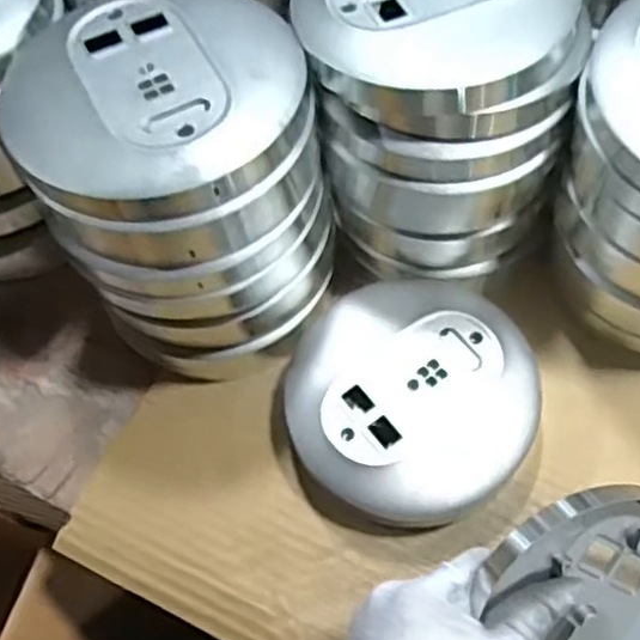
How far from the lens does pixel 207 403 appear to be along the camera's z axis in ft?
1.504

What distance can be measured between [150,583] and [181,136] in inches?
9.21

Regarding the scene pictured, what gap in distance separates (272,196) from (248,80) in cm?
5.7

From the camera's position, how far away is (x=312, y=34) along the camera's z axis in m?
0.378

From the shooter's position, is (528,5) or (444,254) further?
(444,254)

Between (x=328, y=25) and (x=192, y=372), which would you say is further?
(x=192, y=372)

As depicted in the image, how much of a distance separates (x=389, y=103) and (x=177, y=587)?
0.901 feet

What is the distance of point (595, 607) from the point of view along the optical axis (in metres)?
0.344

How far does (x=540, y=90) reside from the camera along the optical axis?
0.374m

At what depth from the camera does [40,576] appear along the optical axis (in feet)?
1.662

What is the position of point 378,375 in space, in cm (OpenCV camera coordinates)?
(3.2, 3.0, 41.5)

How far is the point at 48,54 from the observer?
39.5 centimetres

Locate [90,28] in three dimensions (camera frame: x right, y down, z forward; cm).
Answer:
(-10.4, -13.2, 39.0)

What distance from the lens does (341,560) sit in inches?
16.15

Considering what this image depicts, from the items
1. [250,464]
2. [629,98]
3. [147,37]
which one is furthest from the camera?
[250,464]

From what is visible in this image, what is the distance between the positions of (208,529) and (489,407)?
0.167 meters

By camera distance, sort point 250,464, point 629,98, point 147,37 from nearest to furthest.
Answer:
point 629,98 → point 147,37 → point 250,464

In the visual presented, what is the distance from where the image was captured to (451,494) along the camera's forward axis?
0.388 metres

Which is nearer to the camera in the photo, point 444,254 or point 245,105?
point 245,105

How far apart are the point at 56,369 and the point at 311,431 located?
0.173 meters

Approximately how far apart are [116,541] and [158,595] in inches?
1.46

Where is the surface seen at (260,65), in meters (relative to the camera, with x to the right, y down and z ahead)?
(-0.025, -0.112, 0.367)

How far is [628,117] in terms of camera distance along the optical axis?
0.346 metres
